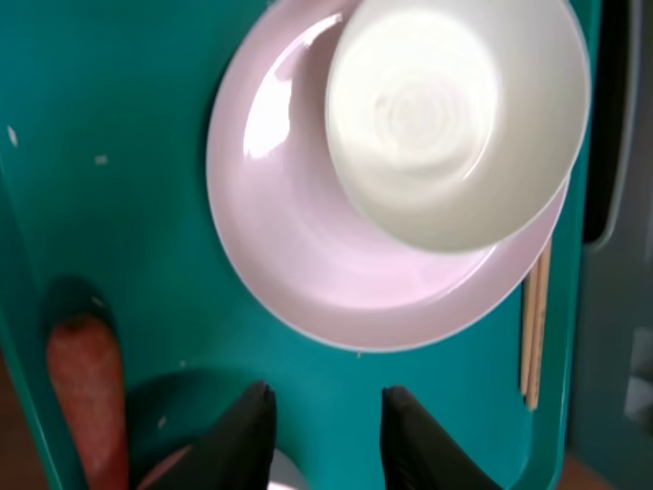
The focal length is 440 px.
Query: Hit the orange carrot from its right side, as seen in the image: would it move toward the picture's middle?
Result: No.
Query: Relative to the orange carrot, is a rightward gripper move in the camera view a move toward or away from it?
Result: Away from.
